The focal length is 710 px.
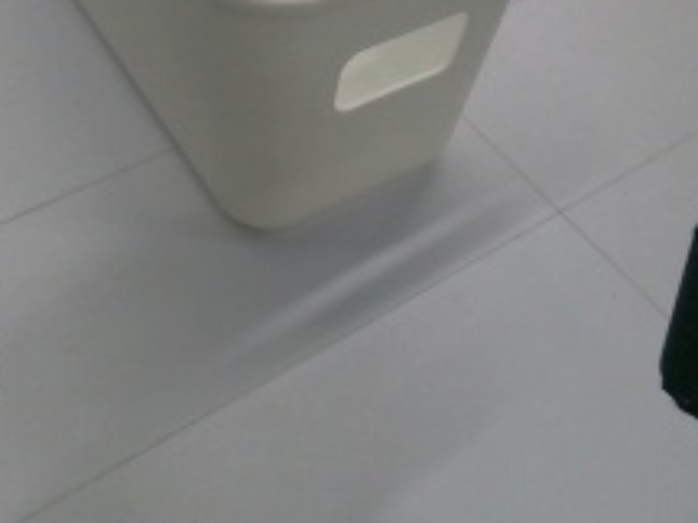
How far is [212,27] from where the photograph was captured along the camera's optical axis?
0.16m

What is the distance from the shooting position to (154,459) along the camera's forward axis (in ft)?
0.60

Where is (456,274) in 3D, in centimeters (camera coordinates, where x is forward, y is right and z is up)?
(23.0, 3.4, -0.4)

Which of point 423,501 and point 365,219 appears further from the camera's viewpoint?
point 365,219

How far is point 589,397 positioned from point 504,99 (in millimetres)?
122

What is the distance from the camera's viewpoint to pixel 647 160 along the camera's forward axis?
26.8 centimetres

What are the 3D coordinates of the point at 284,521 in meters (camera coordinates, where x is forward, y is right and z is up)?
(0.179, -0.017, -0.068)

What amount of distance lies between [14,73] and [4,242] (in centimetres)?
7.9

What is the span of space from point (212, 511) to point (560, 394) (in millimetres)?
105

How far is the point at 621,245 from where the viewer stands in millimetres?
244

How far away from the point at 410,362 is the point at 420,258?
0.125 feet

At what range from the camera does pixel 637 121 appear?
0.28 m

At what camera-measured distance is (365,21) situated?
0.17 m

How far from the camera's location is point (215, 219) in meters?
0.23

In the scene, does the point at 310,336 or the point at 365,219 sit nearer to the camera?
the point at 310,336

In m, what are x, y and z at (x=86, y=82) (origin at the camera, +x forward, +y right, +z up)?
(0.259, -0.099, 0.067)

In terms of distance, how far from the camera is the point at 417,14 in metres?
0.17

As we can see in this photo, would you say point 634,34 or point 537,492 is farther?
point 634,34

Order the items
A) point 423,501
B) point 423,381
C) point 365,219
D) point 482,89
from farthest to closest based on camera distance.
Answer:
point 482,89
point 365,219
point 423,381
point 423,501

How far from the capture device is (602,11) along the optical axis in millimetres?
314

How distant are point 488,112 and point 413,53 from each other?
3.7 centimetres

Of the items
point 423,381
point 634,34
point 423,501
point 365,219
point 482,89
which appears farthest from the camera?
point 634,34

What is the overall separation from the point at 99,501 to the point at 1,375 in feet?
0.16
